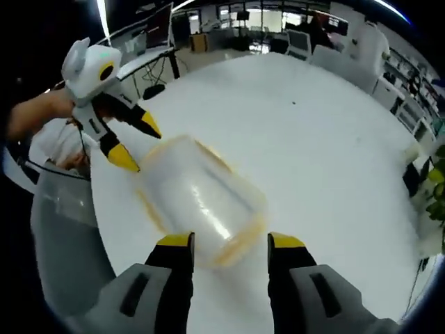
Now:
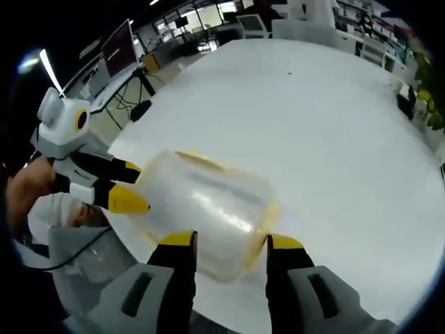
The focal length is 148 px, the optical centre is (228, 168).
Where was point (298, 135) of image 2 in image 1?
[251, 167]
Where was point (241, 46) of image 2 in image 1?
[273, 60]
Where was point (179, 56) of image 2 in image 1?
[228, 46]
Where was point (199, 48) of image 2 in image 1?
[250, 47]
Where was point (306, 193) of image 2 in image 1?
[221, 221]
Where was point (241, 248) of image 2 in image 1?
[153, 233]
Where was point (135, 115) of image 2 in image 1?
[147, 94]
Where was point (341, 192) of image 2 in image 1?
[257, 239]
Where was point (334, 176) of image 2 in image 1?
[259, 221]
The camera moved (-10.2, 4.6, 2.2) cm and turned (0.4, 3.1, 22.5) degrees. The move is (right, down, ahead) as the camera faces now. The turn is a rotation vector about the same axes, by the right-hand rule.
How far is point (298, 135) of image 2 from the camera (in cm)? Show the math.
Same point in image 1: (251, 167)
Lens distortion: too large to triangulate
Estimated depth ≈ 23.7 cm
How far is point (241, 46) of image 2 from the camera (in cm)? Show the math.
Same point in image 1: (273, 60)
Lens distortion: too large to triangulate
Estimated depth ≈ 60.5 cm
